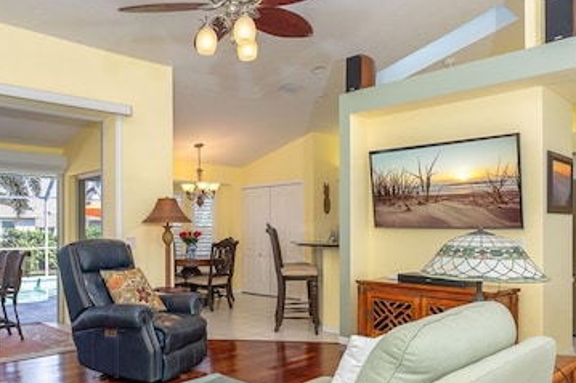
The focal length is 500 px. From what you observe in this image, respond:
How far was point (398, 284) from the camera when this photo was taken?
4.45 meters

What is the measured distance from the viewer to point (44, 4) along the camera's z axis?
161 inches

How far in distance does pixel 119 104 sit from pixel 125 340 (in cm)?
259

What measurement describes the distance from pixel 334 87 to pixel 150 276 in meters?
3.42

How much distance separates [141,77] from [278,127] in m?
3.03

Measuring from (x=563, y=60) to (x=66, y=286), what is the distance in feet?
13.7

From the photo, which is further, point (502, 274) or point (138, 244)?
point (138, 244)

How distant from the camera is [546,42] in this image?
13.2 feet

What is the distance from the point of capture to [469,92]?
4429 millimetres

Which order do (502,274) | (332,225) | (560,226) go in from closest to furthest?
(502,274) < (560,226) < (332,225)

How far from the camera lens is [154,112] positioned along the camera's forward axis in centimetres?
551

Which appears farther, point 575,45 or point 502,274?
point 575,45

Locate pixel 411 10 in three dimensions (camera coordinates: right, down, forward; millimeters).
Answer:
(1147, -1719, 5079)

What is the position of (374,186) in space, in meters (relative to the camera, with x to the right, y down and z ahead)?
(0.84, -0.03, 5.18)

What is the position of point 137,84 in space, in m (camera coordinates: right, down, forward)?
(-1.66, -1.16, 5.35)

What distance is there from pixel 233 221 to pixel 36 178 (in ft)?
12.2

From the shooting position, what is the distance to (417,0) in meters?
4.93

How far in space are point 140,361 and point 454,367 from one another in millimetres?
2726

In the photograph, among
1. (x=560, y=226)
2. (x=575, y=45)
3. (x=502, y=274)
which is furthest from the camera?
(x=560, y=226)

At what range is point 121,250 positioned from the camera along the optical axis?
4.39 m

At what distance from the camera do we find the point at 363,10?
194 inches

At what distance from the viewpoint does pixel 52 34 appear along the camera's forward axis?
458 cm

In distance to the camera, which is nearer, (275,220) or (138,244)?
(138,244)
